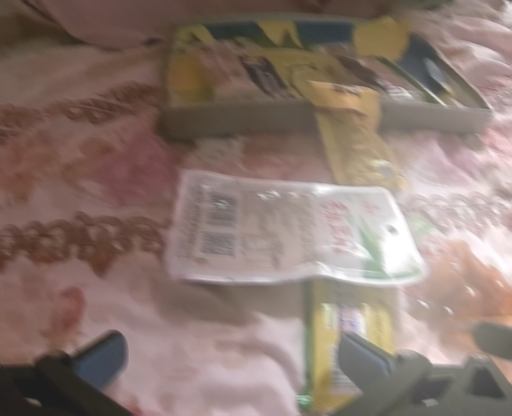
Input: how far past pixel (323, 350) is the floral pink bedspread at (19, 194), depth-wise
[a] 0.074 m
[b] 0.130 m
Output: a
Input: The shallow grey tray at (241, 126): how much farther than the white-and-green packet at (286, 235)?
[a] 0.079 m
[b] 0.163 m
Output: a
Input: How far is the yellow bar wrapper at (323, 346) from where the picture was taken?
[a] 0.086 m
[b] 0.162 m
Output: b
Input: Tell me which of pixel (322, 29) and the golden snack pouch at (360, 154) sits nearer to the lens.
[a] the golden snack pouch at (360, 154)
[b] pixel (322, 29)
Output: a
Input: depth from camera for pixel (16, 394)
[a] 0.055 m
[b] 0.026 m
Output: a
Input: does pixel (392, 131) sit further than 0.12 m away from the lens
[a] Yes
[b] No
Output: a
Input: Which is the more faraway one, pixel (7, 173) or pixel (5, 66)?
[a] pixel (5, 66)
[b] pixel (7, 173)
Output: a
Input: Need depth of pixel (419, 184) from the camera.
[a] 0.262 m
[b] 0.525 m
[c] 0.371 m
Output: a
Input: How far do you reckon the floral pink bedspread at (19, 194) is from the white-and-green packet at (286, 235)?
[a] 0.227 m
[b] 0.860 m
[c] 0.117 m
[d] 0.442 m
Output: a
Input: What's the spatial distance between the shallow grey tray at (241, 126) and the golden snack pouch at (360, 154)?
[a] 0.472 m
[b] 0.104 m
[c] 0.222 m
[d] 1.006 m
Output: b
